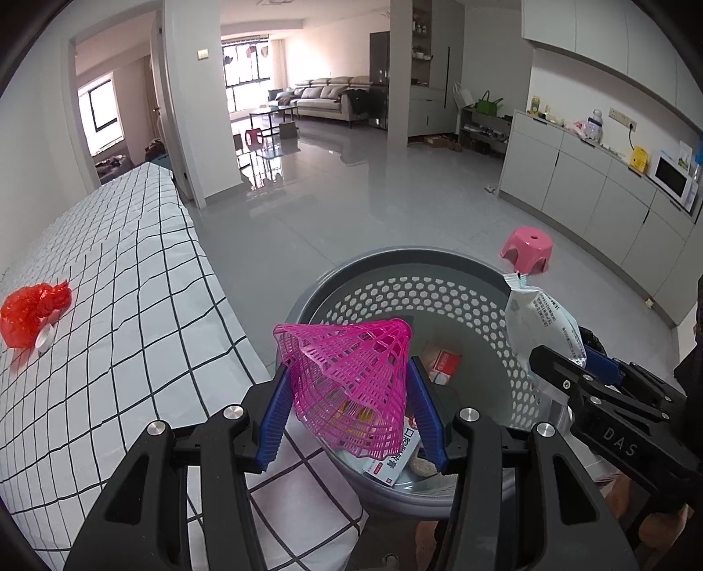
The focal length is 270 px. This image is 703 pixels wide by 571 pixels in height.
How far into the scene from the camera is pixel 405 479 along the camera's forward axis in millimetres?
322

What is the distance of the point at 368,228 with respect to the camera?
1.624 metres

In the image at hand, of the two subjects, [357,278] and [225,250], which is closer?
[357,278]

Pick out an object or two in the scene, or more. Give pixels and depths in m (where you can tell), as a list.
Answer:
- crumpled red bag (31, 312)
- pink shuttlecock (352, 382): 0.100 m
- basket (387, 272): 0.296 m
- white cap (44, 341)
- red-and-white box (444, 365): 0.323 m

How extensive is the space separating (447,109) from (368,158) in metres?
1.657

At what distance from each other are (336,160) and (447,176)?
1134 millimetres

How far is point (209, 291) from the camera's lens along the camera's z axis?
0.211 metres

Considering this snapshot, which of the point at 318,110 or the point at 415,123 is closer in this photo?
the point at 415,123

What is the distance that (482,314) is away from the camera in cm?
29.6

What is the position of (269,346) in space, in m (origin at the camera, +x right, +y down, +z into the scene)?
(-0.328, 0.212, 1.036)

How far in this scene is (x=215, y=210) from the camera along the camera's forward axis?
188.1 cm

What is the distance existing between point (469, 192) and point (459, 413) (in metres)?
2.384

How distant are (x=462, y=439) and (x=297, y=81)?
23.008 feet

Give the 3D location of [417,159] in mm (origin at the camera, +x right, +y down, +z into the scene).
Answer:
(715, -1455, 2600)

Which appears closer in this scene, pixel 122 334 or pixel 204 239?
pixel 122 334

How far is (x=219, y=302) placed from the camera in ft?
0.660

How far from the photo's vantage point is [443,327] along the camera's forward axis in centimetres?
33.7

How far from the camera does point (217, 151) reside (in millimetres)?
1765
